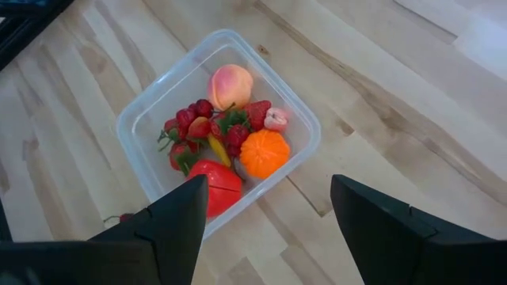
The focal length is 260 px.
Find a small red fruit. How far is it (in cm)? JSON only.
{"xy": [238, 133], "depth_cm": 27.1}
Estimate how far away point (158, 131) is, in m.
0.323
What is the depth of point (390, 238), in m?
0.070
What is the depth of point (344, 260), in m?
0.245
